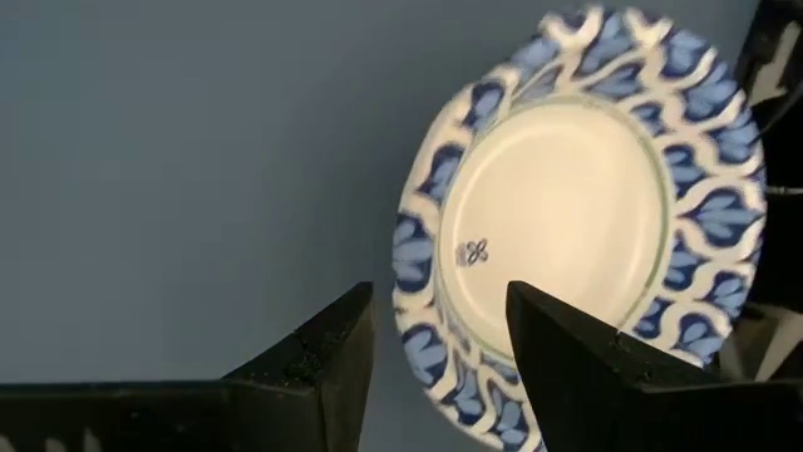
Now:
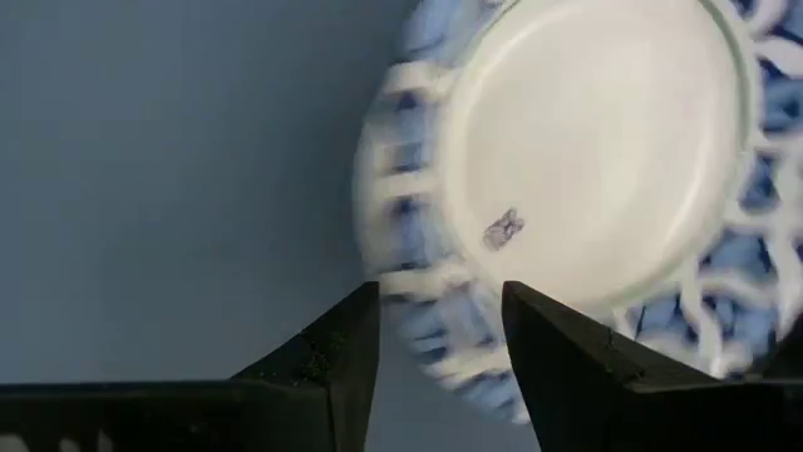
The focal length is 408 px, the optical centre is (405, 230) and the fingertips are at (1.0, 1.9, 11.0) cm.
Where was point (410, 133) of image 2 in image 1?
[432, 175]
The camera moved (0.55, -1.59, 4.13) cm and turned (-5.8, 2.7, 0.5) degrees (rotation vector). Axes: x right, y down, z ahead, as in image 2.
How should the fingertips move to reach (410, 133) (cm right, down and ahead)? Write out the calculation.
In image 1: (432, 175)
Lens distortion: small
With the camera's turn undone = (432, 175) rotated by (5.8, -2.7, -0.5) degrees = (412, 132)
Disparity in x = 412 - 410 = 2 px, too small to triangulate
Depth ≈ 10.6 cm
Right of the camera = (x - centre x) * depth / focal length = (410 - 405) * 10.6 / 408 = 0.1 cm
Down from the camera = (y - centre y) * depth / focal length = (133 - 230) * 10.6 / 408 = -2.5 cm
From the fingertips = (right, down, depth) - fingertips = (0.1, -2.5, 10.6) - (1.0, 1.9, 11.0) = (-0.9, -4.4, -0.4) cm
Is that point where the fingertips would close? no
